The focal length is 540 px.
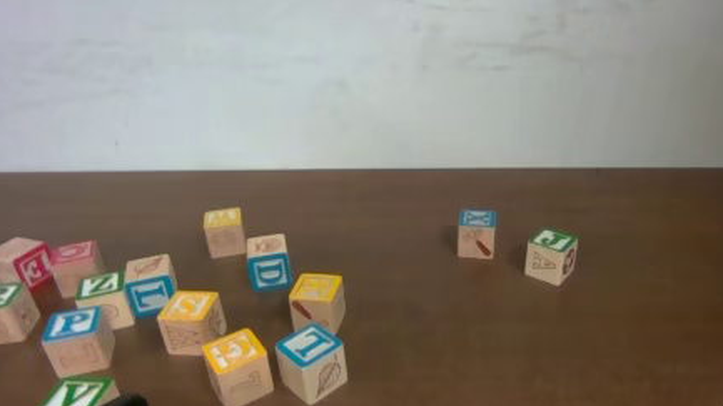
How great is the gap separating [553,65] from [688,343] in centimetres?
33.0

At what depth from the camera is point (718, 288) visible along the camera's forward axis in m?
0.392

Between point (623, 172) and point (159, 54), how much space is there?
0.527 m

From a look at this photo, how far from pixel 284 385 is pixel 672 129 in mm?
505

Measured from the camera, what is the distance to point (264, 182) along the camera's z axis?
2.047ft

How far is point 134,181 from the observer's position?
25.54 inches

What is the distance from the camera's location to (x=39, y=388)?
1.167 feet

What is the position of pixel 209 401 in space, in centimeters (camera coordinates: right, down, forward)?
(-9.1, 12.1, 33.4)

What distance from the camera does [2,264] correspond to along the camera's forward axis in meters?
0.445

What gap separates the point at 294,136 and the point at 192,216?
0.487ft

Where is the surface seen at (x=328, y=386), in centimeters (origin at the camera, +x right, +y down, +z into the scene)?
(-2.0, 11.1, 32.6)

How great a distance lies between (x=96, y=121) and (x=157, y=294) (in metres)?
0.328

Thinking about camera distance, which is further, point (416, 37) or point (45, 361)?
point (416, 37)

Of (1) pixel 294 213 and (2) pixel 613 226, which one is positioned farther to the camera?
(1) pixel 294 213

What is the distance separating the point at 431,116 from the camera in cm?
60.6

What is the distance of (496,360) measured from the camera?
13.58 inches

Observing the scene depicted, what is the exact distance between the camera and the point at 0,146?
68.0cm

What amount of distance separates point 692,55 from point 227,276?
0.513m

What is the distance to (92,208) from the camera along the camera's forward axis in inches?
23.21

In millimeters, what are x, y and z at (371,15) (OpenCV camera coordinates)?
(12, -191, 566)

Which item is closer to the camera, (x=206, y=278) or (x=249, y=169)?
(x=206, y=278)

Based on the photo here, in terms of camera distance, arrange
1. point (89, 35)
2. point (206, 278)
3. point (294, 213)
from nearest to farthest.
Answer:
1. point (206, 278)
2. point (294, 213)
3. point (89, 35)

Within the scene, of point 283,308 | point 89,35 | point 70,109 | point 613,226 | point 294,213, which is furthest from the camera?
point 70,109
